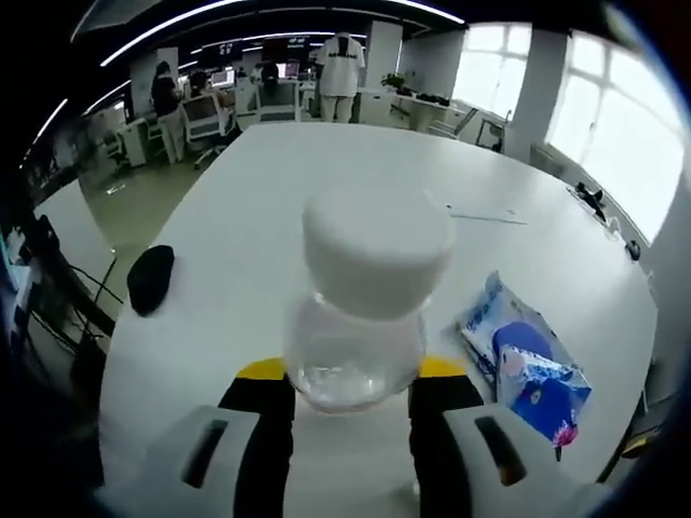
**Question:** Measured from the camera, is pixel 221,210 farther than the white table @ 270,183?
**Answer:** No.

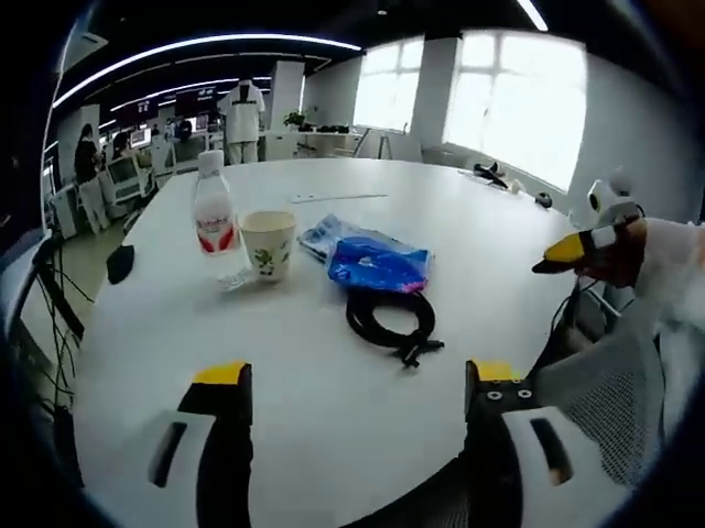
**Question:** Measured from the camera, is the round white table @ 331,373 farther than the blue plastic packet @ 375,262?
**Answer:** No.

